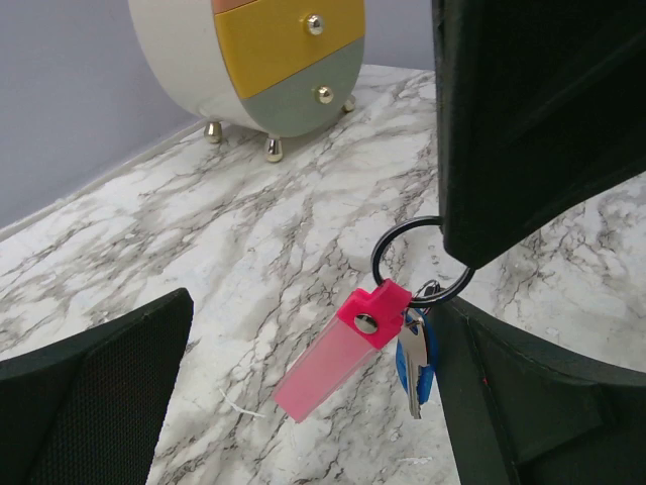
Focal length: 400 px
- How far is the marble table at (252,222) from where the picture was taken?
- Around 41.1 cm.
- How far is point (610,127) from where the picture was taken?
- Around 7.6 cm.
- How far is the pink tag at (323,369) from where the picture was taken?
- Around 15.2 cm.
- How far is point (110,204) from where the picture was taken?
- Around 48.3 cm.
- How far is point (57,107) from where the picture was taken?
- Around 49.4 cm.
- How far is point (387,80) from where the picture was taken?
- Around 64.0 cm.
